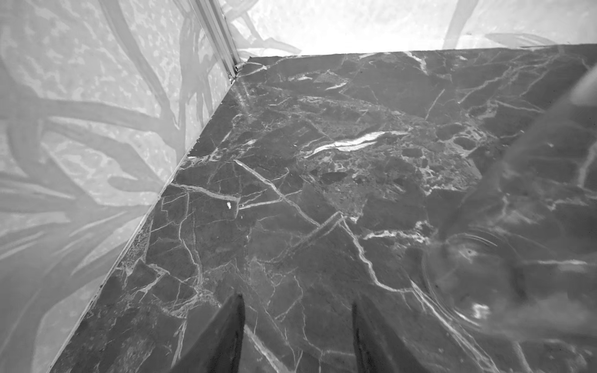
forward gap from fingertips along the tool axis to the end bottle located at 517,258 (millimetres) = 59
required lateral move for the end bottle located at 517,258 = right
